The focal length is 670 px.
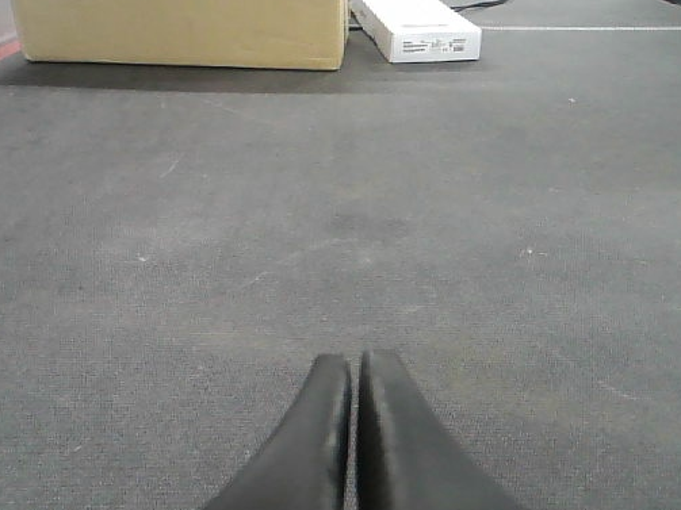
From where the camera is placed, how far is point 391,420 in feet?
0.30

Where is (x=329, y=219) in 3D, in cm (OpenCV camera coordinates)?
(-0.9, -2.8, 53.9)

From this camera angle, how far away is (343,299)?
43.6cm

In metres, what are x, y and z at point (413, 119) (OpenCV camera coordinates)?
(0.084, -0.157, 0.766)

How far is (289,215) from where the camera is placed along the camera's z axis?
54.6 centimetres

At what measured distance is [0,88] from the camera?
87.1cm

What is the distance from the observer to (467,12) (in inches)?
54.93

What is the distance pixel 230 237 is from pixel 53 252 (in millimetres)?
126

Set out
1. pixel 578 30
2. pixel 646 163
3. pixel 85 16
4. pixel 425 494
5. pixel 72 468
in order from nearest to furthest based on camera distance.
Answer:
pixel 425 494
pixel 72 468
pixel 646 163
pixel 85 16
pixel 578 30

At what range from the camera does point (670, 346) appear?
0.39m

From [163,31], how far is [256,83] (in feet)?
0.54

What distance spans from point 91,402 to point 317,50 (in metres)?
0.70

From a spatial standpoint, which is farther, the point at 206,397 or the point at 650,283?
the point at 650,283

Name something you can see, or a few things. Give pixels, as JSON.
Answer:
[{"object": "white box", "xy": [414, 19]}]

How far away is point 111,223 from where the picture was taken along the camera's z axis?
0.53 m

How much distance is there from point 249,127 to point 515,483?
53.0 cm

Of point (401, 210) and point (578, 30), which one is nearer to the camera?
point (401, 210)

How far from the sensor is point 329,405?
0.326 ft
